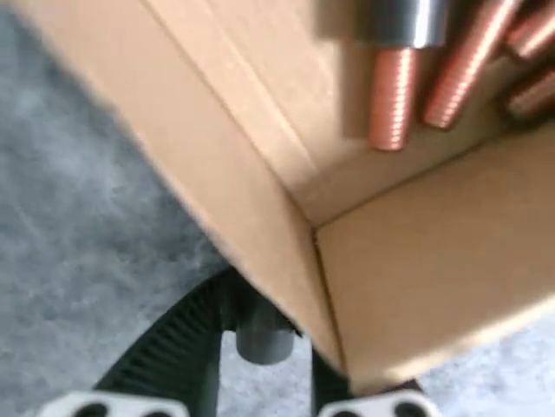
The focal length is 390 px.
Can you measure the cardboard box located at <416, 287> to the spot at pixel <318, 132>? Tell me briefly.
45 mm or so.

Roughly how far is the grey sleeve located at <259, 338> from the spot at pixel <49, 300> in the actual scene? Tell me briefly.
~65 mm

Between the cardboard box located at <416, 287> and the grey sleeve located at <259, 338>, which is further from where the shot was taken? Tell me briefly.
Looks like the grey sleeve.

How far is the spot at pixel <424, 290> from where the picture was taken? Tell me briefly.
It's 72 mm away.

If you measured from the camera, would the spot at pixel <460, 21> or the spot at pixel <216, 290> be closer? Tell me briefly.
The spot at pixel <460, 21> is nearer.

Is the spot at pixel <49, 300> nearer to the camera than the spot at pixel <467, 401>, or the other way round? Tell me briefly.
The closer one is the spot at pixel <49, 300>.

I need to know: is the spot at pixel <479, 234> over 35 mm from the camera? Write 1 for yes and 0 for no.
1

